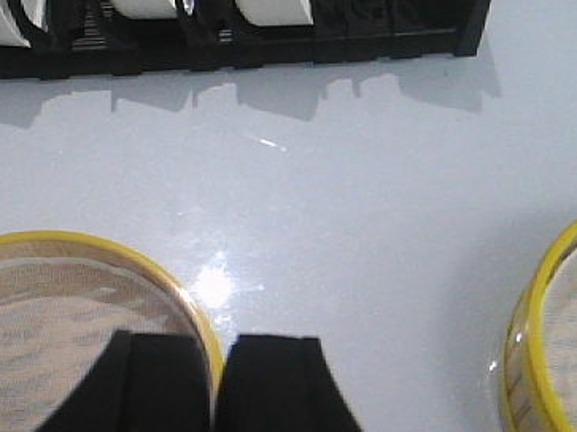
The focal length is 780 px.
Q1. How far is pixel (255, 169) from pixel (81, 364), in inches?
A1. 7.3 in

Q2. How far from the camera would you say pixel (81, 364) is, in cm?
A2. 44.4 cm

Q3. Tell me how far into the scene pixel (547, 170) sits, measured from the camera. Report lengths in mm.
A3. 547 mm

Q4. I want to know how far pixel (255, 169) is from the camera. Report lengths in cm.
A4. 55.0 cm

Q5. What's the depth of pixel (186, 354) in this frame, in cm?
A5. 10.7 cm

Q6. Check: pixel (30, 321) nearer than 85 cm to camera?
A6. yep

